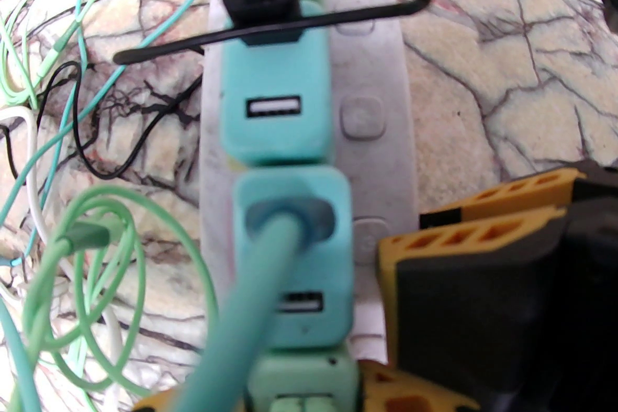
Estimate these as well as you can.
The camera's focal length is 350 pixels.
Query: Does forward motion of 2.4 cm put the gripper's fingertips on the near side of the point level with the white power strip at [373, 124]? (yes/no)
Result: yes
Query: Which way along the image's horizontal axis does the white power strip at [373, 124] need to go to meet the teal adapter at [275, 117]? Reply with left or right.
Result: left
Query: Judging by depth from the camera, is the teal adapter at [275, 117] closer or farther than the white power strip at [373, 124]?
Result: closer
